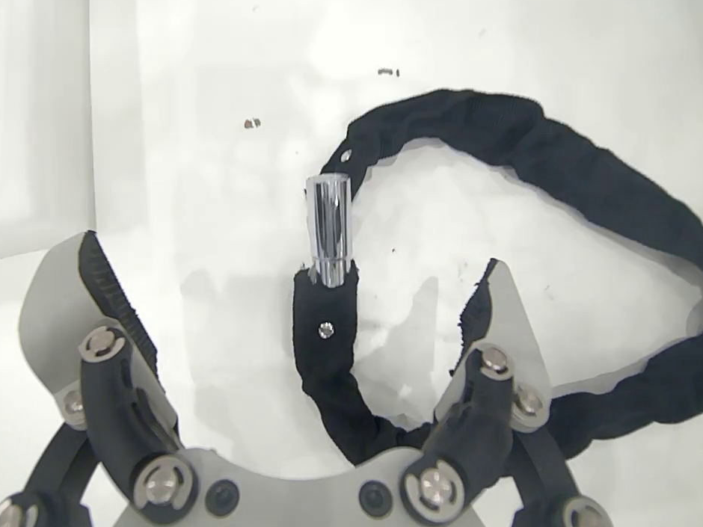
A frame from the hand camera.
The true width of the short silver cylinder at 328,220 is 0.7 in.
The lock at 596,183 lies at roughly 6.2 in from the camera.
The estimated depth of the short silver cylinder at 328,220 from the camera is 5.8 in.
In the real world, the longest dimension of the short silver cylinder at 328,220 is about 1.9 in.
